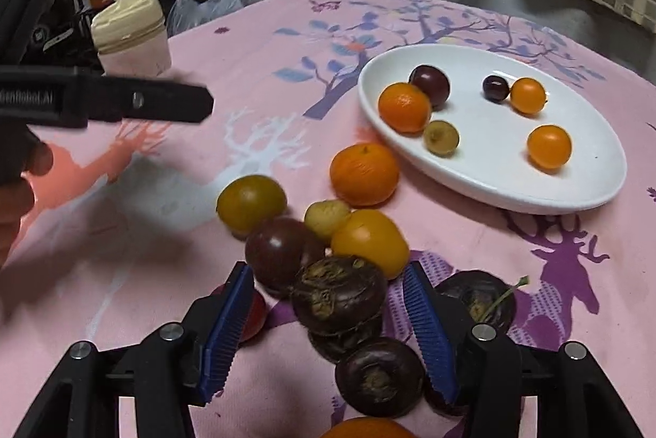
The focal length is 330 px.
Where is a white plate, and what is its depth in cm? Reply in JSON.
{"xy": [584, 163], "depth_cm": 23.3}
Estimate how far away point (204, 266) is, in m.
0.182
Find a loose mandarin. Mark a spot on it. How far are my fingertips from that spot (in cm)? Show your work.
Where the fingertips would meet: pixel (332, 275), depth ≈ 12.9 cm
Loose mandarin: pixel (364, 174), depth ≈ 19.8 cm
Ahead = object depth - fingertip depth = 19.8 - 12.9 = 6.9 cm
Right of the fingertips ≈ 2.0 cm
Down from the fingertips ≈ -4.3 cm
Straight-line distance = √(ahead² + right² + down²) = √(6.9² + 2.0² + (-4.3)²) = 8.4 cm
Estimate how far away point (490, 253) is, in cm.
18.1
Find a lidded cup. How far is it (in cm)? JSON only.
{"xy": [129, 40], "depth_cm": 25.7}
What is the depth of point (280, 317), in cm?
16.1
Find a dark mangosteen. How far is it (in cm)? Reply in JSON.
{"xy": [337, 294], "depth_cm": 12.5}
